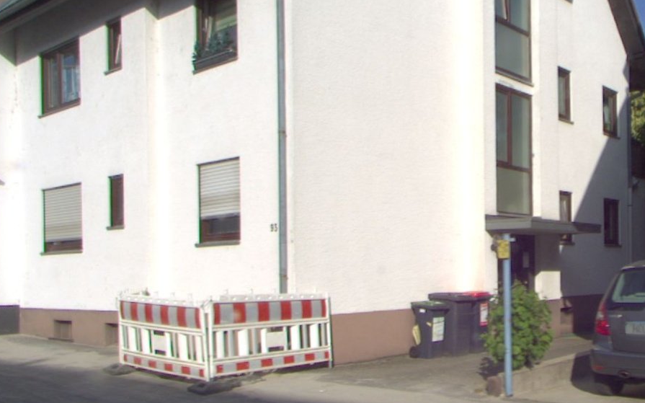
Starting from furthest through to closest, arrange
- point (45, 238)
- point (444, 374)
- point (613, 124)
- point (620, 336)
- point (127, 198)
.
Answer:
point (613, 124), point (45, 238), point (127, 198), point (444, 374), point (620, 336)

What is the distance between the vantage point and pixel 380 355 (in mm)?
11415

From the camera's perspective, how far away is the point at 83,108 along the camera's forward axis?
15.0 metres

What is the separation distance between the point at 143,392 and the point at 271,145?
3.88 metres

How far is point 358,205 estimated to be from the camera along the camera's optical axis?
11.3 metres

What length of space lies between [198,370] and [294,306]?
5.12 feet

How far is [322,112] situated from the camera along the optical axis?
11.0m

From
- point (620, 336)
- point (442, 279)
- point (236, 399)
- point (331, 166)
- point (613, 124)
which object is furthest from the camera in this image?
point (613, 124)

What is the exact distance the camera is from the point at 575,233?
13.9 metres

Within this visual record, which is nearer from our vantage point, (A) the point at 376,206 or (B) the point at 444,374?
(B) the point at 444,374

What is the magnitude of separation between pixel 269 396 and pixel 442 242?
5277mm

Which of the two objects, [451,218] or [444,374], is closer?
[444,374]

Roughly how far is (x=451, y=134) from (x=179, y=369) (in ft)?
20.9

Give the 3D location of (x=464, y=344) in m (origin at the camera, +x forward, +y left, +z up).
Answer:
(11.77, -2.41, -2.33)

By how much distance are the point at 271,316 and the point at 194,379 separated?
139 centimetres

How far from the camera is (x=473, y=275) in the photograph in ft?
42.2

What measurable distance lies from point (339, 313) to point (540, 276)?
5.24 meters

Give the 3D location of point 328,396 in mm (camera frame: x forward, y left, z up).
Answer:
(8235, -75, -2178)

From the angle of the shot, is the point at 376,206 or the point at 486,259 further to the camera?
the point at 486,259

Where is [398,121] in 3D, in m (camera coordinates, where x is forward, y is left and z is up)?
(12.04, -1.30, 1.30)

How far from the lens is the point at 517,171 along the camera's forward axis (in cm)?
1390

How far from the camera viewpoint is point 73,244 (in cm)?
1539

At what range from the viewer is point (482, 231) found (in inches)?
503
